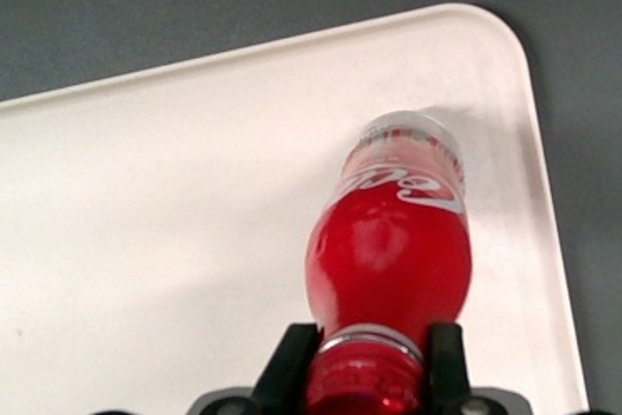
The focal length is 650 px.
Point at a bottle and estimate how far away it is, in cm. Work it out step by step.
Position in the image: (390, 243)
Edge pixels: (310, 301), (461, 309)
Apparent span = sqrt((461 - 310)**2 + (309 - 301)**2) = 151 px
Actual span ~ 4.1 cm
Depth = focal length * actual span / apparent span = 650 * 4.1 / 151 = 17.6 cm
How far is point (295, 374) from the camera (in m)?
0.131
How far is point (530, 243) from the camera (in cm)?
31.6
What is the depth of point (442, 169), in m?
0.234
